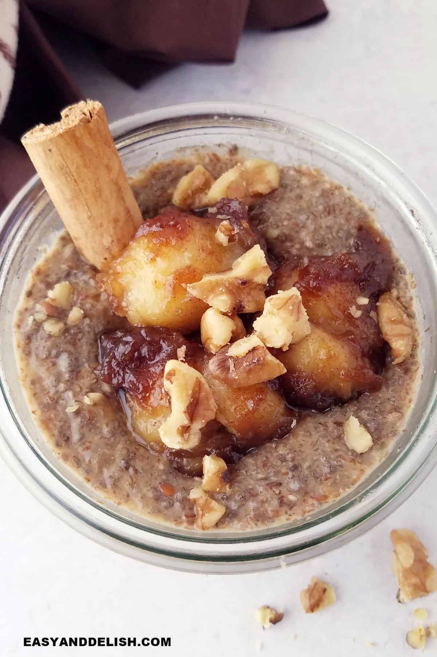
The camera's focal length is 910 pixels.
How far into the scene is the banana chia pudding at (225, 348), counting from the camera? Roughly 19.0cm from the viewpoint.
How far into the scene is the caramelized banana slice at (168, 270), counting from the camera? Roughly 19.8cm from the viewpoint.
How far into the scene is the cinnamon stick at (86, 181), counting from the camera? Roughly 19.6cm from the viewpoint.
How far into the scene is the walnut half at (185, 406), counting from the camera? Roughly 18.4cm from the viewpoint.
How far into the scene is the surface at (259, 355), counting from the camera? Roughly 18.5cm from the viewpoint.
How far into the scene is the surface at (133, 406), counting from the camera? Roughly 20.0cm from the viewpoint.
